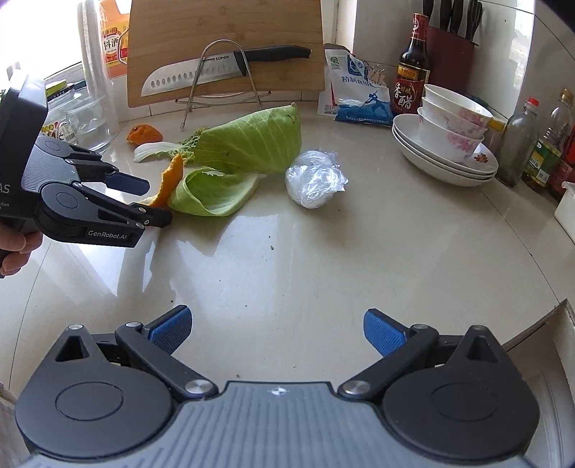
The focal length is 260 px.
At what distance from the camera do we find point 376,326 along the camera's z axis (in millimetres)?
119

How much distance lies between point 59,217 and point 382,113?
1.615 feet

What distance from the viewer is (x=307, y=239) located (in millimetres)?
244

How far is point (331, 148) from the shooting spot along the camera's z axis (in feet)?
1.194

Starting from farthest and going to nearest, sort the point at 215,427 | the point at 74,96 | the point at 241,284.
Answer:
the point at 74,96 → the point at 241,284 → the point at 215,427

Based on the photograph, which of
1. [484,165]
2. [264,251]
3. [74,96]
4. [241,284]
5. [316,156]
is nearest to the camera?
[241,284]

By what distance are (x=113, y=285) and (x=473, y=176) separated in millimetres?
423

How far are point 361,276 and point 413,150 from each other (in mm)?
207

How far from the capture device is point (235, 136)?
26.6cm

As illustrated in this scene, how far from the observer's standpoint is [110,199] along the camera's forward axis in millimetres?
173

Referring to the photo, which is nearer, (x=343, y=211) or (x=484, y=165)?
(x=343, y=211)

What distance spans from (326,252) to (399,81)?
424mm

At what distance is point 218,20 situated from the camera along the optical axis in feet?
1.095

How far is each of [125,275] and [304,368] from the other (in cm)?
16.9

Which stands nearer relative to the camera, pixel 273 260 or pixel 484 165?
pixel 273 260

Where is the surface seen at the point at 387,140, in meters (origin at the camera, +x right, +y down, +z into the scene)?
(0.183, -0.178, 0.399)

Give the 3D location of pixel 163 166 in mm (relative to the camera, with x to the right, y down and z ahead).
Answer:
(-157, -109, 332)

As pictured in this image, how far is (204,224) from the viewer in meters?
0.254

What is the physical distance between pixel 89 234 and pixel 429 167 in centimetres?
37.0

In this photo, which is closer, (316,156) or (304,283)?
(304,283)

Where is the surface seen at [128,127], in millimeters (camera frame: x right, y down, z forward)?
(-308, -246, 451)

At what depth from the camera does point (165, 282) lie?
0.208 meters

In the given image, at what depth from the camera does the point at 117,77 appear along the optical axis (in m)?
0.399
